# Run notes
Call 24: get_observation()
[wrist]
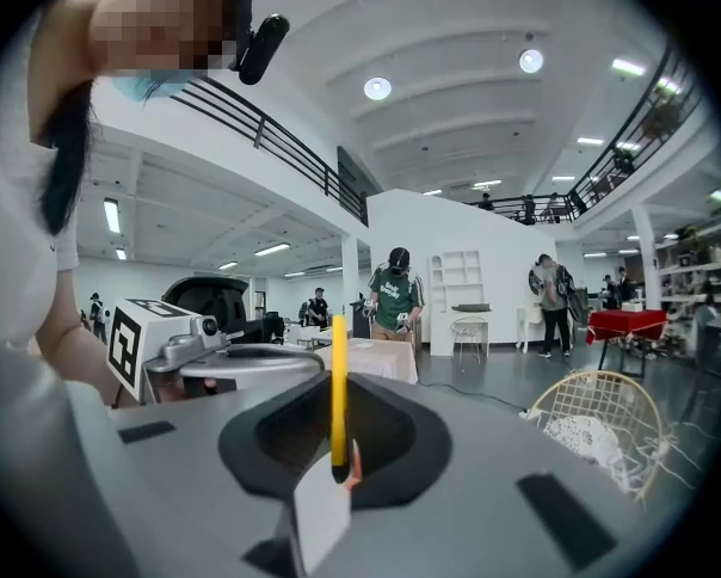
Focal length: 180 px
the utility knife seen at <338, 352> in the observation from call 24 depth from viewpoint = 0.11 metres.
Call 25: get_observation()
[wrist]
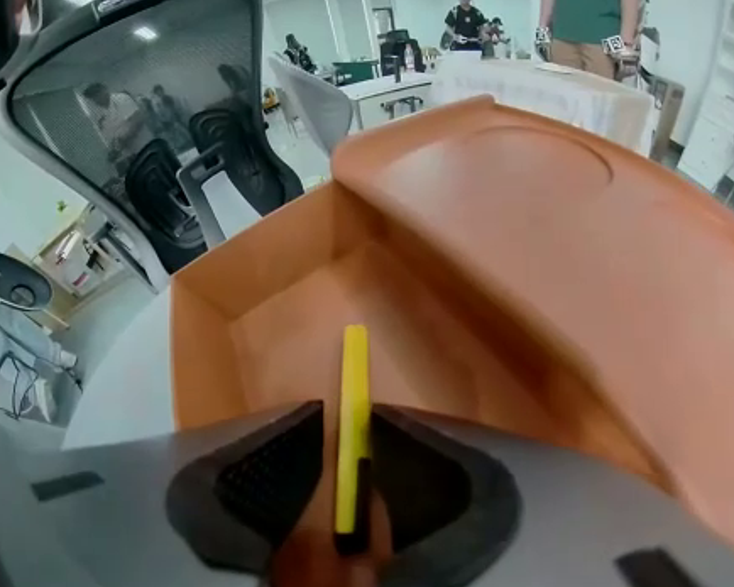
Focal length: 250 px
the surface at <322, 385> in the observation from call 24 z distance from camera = 0.09 metres.
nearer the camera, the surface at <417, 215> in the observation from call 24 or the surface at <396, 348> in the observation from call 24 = The surface at <396, 348> in the observation from call 24.
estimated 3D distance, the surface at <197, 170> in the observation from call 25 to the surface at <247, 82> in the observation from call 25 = 0.22 metres.
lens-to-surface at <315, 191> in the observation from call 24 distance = 2.39 metres.
